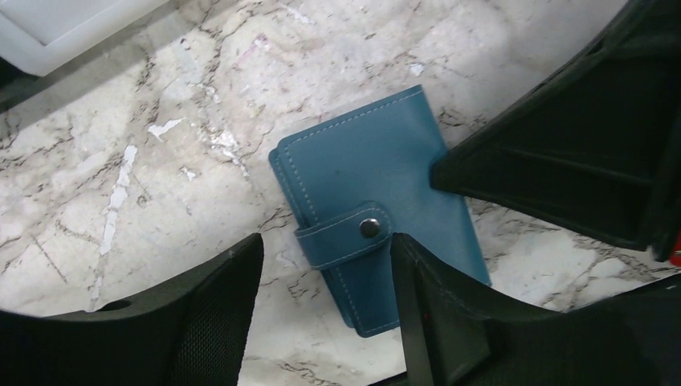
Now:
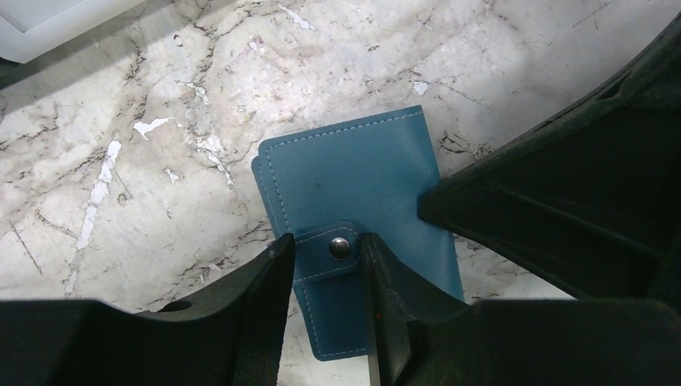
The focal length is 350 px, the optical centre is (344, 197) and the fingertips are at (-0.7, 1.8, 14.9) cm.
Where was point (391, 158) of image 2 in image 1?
[400, 137]
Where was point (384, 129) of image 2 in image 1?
[390, 110]
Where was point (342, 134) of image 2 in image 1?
[353, 121]
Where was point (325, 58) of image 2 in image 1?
[326, 49]
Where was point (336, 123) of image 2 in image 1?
[347, 112]
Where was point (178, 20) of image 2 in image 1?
[184, 25]
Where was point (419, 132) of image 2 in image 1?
[422, 110]
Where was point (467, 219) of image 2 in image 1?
[478, 181]
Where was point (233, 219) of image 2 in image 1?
[251, 209]
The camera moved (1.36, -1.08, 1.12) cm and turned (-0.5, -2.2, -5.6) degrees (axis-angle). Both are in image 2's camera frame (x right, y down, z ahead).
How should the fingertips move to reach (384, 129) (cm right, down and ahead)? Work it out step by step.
In image 1: (390, 110)
Lens distortion: small
With the camera's turn undone = (390, 110) rotated by (0.5, 2.2, 5.6) degrees = (412, 112)
Disparity in x = 412 − 384 = 28 px
Pixels from centre = 412 − 344 = 68 px
Depth = (focal length × move right − pixels from centre × move ahead) ÷ disparity = (350 × 1.36 − 68 × 1.12) ÷ 28 = (476 − 76.16) ÷ 28 = 399.84 ÷ 28 = 14.3 cm
Right of the camera = (x − centre x) × depth ÷ focal length = (384 − 344) × 14.3 ÷ 350 = 1.6 cm
Down from the camera = (y − centre y) × depth ÷ focal length = (129 − 197) × 14.3 ÷ 350 = -2.8 cm
Offset = (right, down, depth) − fingertips = (1.6, -2.8, 14.3) − (-0.7, 1.8, 14.9) = (2.3, -4.6, -0.6) cm
Between the fingers? no
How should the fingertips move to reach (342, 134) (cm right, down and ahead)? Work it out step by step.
In image 1: (353, 121)
Lens distortion: small
With the camera's turn undone = (353, 121) rotated by (0.5, 2.2, 5.6) degrees = (374, 120)
Disparity in x = 374 − 342 = 32 px
Pixels from centre = 374 − 344 = 30 px
Depth = (focal length × move right − pixels from centre × move ahead) ÷ disparity = (350 × 1.36 − 30 × 1.12) ÷ 32 = (476 − 33.6) ÷ 32 = 442.4 ÷ 32 = 13.8 cm
Right of the camera = (x − centre x) × depth ÷ focal length = (342 − 344) × 13.8 ÷ 350 = -0.1 cm
Down from the camera = (y − centre y) × depth ÷ focal length = (134 − 197) × 13.8 ÷ 350 = -2.5 cm
Offset = (right, down, depth) − fingertips = (-0.1, -2.5, 13.8) − (-0.7, 1.8, 14.9) = (0.6, -4.3, -1.1) cm
Between the fingers? no
